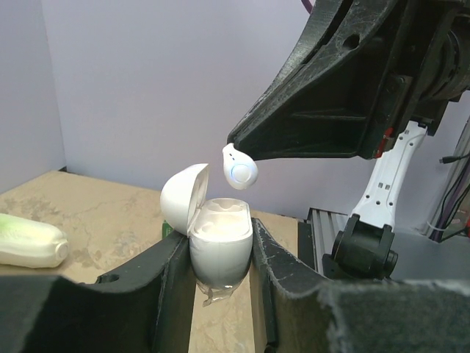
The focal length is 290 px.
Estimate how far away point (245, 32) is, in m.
0.634
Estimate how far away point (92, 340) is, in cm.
4.7
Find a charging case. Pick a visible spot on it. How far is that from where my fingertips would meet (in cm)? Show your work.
Where the fingertips would meet: at (223, 226), depth ≈ 14.8 cm
Charging case: at (217, 227), depth ≈ 10.9 cm
Ahead = object depth - fingertip depth = 10.9 - 14.8 = -3.9 cm
Right of the fingertips ≈ 0.0 cm
Down from the fingertips ≈ -0.6 cm
Total distance = √(ahead² + right² + down²) = √((-3.9)² + 0.0² + (-0.6)²) = 3.9 cm
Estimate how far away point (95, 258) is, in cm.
51.7
